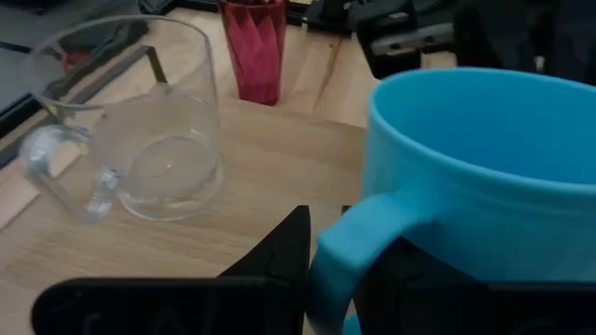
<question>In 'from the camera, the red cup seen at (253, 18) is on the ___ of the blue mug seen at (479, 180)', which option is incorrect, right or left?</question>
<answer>right</answer>
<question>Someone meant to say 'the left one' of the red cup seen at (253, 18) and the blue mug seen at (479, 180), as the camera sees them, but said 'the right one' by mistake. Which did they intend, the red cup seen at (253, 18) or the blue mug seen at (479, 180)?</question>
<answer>the red cup</answer>
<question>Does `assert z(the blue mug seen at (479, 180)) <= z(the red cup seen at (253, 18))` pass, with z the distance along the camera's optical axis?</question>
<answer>yes</answer>
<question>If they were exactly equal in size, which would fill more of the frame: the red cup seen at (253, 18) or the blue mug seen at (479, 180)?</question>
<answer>the blue mug</answer>
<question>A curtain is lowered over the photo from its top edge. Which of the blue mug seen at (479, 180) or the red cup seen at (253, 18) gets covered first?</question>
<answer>the red cup</answer>
